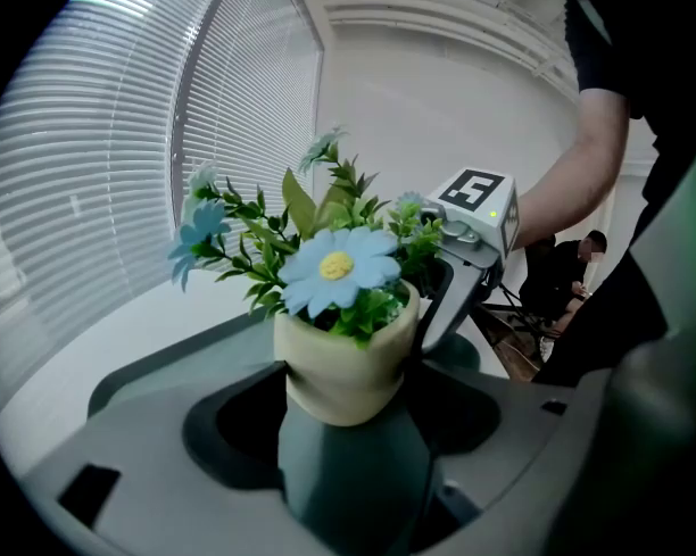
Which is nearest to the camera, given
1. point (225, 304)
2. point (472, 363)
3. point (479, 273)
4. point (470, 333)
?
point (479, 273)

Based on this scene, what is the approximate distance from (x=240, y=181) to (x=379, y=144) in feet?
3.88

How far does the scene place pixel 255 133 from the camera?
0.53m

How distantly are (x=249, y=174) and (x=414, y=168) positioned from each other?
4.162 feet

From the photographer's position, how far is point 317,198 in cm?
130.9

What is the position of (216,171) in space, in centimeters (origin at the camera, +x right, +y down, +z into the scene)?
(-42.8, -34.9, 42.2)

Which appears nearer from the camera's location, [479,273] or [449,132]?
[479,273]

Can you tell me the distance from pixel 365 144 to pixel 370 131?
0.415 feet

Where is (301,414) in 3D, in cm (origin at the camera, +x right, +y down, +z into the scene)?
(-3.6, 10.5, 10.9)

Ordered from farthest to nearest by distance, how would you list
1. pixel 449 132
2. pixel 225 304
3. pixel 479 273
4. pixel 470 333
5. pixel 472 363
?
pixel 449 132
pixel 225 304
pixel 470 333
pixel 472 363
pixel 479 273

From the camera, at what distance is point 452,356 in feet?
0.49

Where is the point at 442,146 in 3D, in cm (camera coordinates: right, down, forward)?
(80.5, -112.7, 112.6)

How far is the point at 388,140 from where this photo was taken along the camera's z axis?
3.831ft

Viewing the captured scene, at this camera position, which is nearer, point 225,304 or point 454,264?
point 454,264

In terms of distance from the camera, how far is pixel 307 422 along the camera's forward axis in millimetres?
103

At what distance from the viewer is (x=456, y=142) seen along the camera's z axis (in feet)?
3.58

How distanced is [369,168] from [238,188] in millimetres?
1107

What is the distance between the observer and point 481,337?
0.571 feet

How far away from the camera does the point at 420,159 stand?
1204mm

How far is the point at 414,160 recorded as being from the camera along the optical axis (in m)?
1.22

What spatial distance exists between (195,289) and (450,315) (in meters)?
0.38

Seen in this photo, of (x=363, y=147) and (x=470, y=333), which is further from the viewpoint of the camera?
(x=363, y=147)

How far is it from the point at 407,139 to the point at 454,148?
42.2 centimetres
